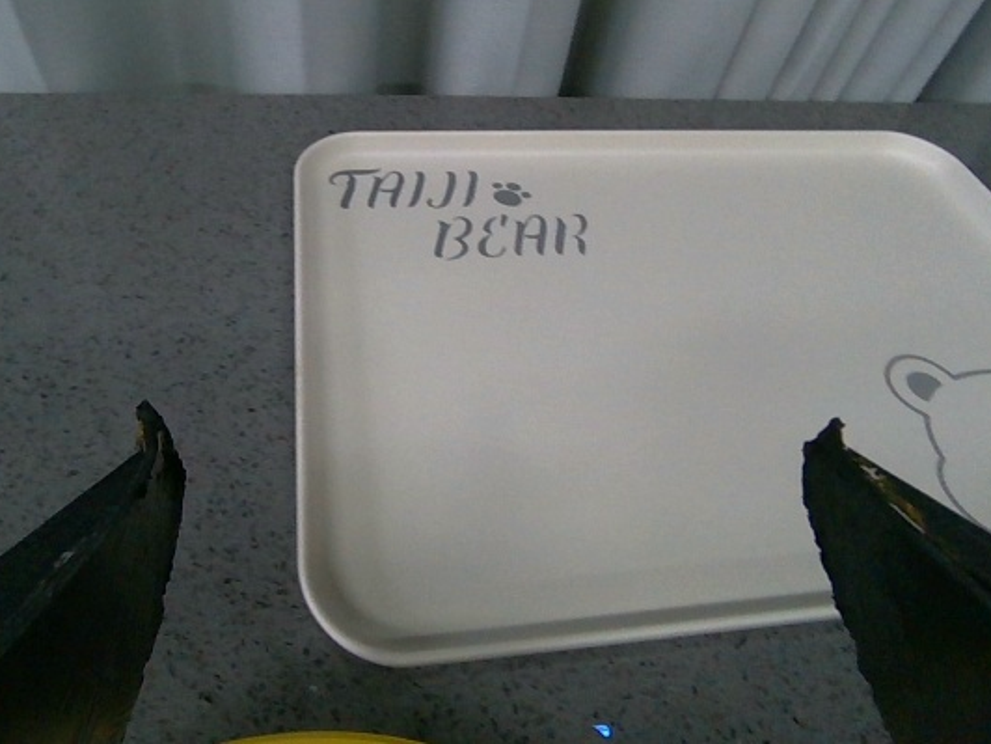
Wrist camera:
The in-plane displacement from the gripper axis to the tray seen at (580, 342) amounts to 6 centimeters right and 11 centimeters down.
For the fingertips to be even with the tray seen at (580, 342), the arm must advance 20 centimeters.
